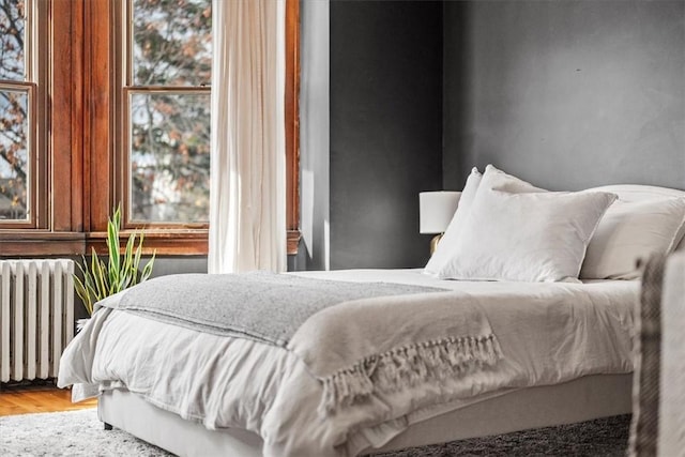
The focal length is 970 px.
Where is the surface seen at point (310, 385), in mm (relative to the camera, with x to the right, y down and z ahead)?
(-80, 397, 2434)

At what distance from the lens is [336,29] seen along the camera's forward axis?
512 cm

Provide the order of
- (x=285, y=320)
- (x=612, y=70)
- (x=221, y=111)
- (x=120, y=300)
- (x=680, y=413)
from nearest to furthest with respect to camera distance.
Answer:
(x=680, y=413)
(x=285, y=320)
(x=120, y=300)
(x=612, y=70)
(x=221, y=111)

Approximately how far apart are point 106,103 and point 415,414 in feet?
10.0

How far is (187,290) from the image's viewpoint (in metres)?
3.22

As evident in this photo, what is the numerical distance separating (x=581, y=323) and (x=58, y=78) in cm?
310

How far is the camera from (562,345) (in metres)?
2.96

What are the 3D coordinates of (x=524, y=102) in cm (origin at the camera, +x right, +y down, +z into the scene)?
(90, -62, 476)

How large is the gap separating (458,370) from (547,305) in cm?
43

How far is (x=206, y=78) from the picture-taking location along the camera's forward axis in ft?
17.1

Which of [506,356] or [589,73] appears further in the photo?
[589,73]

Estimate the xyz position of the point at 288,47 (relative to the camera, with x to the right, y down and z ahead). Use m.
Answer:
(-0.30, -1.01, 5.39)

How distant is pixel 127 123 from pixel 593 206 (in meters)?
2.61

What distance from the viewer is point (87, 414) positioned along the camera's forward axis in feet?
13.2

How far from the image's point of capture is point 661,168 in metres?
3.96

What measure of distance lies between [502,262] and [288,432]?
1438mm

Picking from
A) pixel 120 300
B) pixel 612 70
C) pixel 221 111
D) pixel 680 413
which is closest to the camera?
pixel 680 413

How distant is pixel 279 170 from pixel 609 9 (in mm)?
1883

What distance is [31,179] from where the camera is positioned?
16.1 feet

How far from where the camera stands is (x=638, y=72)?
4.08 meters

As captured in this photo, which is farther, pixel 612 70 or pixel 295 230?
pixel 295 230

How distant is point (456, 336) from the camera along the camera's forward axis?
2734mm
